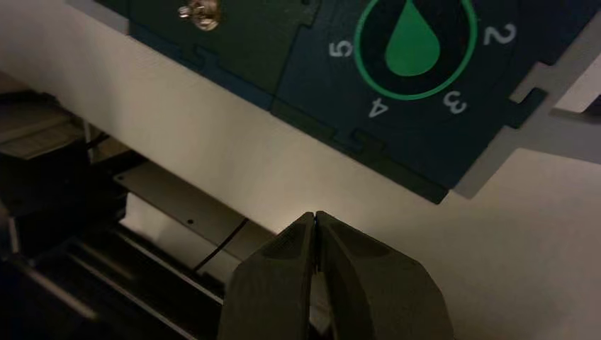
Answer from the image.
Any green-ringed knob in view? (yes/no) Answer: yes
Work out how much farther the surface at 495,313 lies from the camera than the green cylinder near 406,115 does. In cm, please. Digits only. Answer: not found
How much distance separates the camera from the surface at 113,120 in cm? Digits only. Answer: 32.6
I'd like the distance from the camera to the surface at 461,35. In cm, please. Digits only. Answer: 10.3
